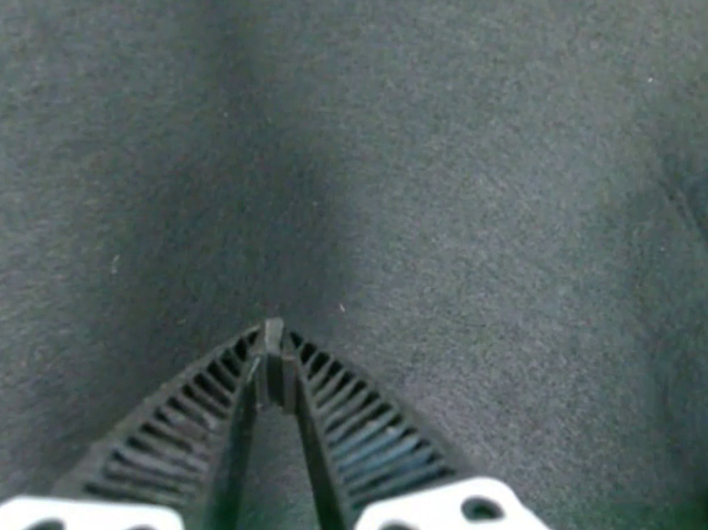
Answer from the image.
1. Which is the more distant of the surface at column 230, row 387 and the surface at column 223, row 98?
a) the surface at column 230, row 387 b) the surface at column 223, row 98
b) the surface at column 223, row 98
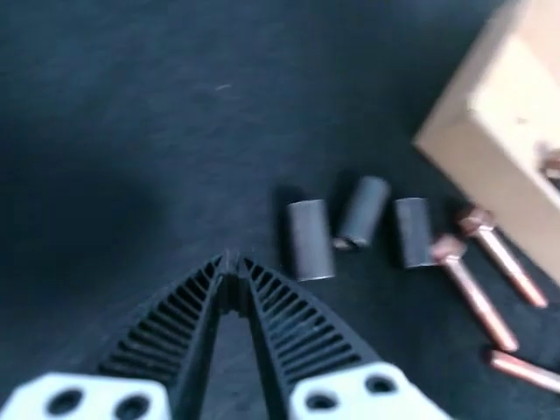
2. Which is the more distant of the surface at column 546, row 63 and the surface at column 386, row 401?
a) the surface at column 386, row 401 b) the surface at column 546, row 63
b) the surface at column 546, row 63
